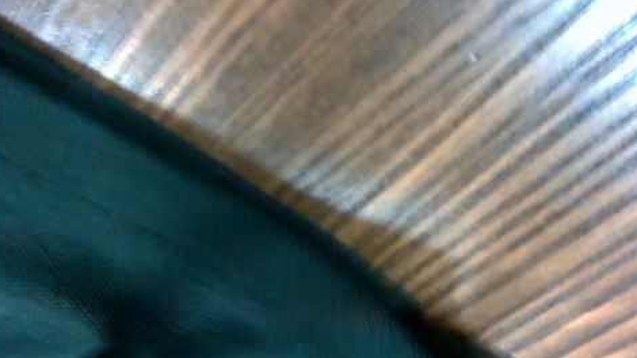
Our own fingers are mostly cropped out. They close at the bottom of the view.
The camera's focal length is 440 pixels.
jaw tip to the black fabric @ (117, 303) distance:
0.040 m
